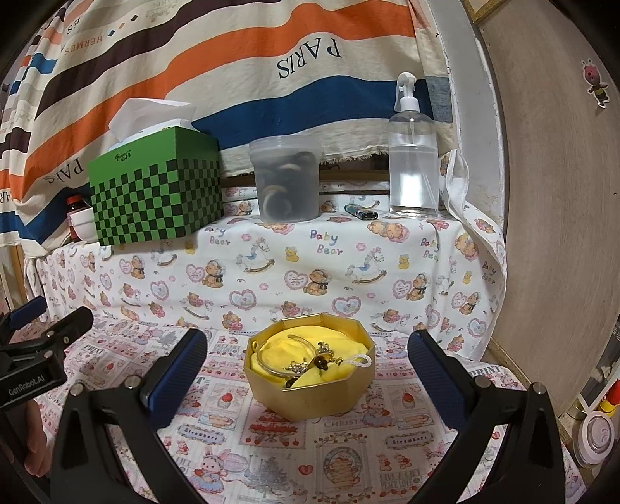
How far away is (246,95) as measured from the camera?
0.28m

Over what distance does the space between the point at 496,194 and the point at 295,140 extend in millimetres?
286

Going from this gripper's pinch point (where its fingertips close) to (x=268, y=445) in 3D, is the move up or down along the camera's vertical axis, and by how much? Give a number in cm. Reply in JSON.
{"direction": "down", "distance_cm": 10.8}

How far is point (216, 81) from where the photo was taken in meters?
0.27

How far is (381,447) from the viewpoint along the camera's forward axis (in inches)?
5.30

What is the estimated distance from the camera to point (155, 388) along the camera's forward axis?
0.06 metres

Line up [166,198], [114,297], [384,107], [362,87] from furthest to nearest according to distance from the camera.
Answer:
1. [114,297]
2. [384,107]
3. [362,87]
4. [166,198]

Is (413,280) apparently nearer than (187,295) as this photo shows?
Yes

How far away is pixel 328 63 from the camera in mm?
226

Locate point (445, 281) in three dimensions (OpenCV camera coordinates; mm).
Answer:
(163, 24, 249)

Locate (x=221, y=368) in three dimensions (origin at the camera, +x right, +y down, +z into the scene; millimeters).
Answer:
(-97, 119, 233)

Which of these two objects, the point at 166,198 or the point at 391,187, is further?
the point at 391,187

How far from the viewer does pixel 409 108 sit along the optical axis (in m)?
0.25

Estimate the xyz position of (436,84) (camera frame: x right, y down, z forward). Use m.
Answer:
(0.164, -0.226, 0.206)

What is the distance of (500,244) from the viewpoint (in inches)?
9.02

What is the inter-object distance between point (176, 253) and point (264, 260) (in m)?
0.12

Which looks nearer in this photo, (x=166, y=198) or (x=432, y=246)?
(x=166, y=198)

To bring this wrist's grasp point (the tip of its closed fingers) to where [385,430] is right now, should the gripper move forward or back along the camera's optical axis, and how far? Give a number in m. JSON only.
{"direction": "forward", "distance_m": 0.021}

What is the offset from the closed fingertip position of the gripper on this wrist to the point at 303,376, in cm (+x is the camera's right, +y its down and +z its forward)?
(-0.5, 5.7, 4.9)

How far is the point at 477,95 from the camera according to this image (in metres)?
0.23

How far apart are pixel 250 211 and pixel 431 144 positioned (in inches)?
11.25

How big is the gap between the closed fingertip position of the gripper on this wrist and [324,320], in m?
0.15

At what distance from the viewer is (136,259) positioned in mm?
280

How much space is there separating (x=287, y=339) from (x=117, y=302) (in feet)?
1.02

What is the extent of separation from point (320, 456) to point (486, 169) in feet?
1.33

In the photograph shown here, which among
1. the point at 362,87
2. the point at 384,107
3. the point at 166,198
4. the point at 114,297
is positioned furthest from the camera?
the point at 114,297

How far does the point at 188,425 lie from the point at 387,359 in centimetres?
22.1
